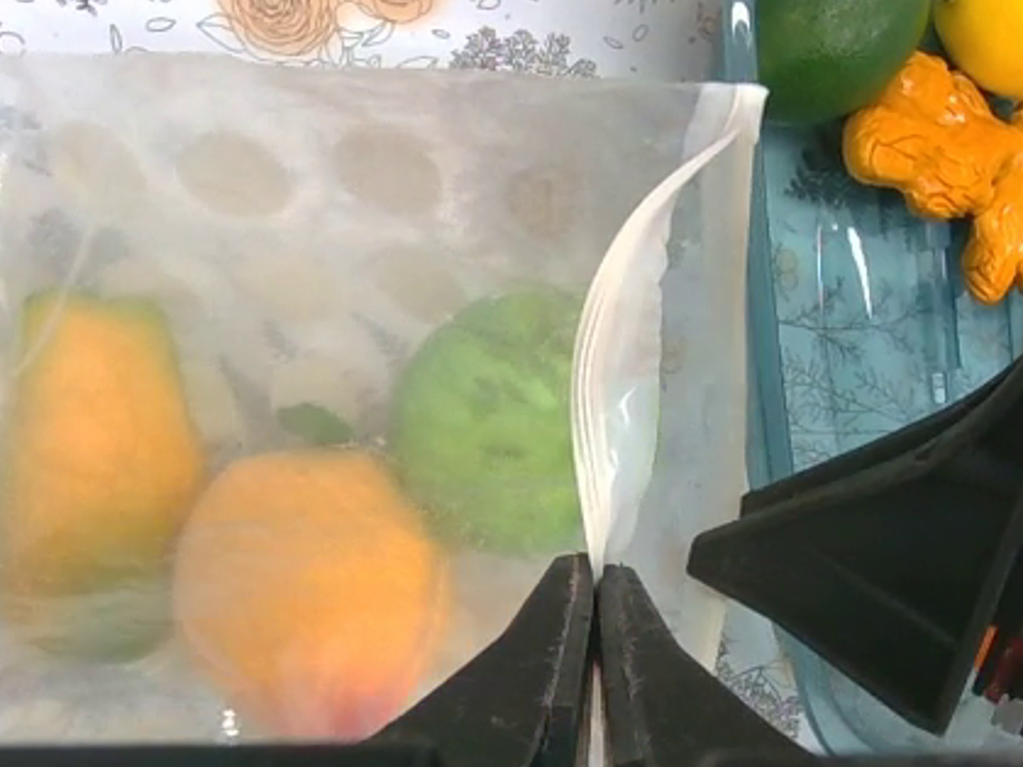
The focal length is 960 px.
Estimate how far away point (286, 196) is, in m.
0.325
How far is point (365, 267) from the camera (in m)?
0.332
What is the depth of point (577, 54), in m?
0.361
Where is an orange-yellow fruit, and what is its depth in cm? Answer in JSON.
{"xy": [103, 455], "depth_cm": 28.4}
